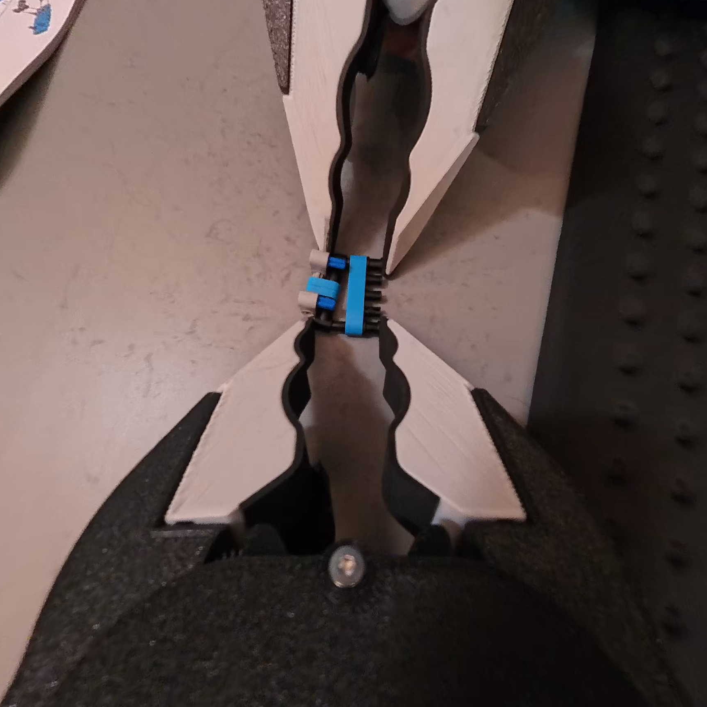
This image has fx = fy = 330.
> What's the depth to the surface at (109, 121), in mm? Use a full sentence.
The surface at (109, 121) appears at a camera distance of 178 mm.
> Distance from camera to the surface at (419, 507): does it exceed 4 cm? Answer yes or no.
yes
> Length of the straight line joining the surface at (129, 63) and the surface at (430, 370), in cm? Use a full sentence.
The surface at (129, 63) and the surface at (430, 370) sit about 24.3 cm from each other.
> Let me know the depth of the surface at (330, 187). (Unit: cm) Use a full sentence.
From the viewpoint of this photo, the surface at (330, 187) is 13.4 cm away.
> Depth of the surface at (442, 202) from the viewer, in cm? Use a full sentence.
The camera is separated from the surface at (442, 202) by 17.2 cm.
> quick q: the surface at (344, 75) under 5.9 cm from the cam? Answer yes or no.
no
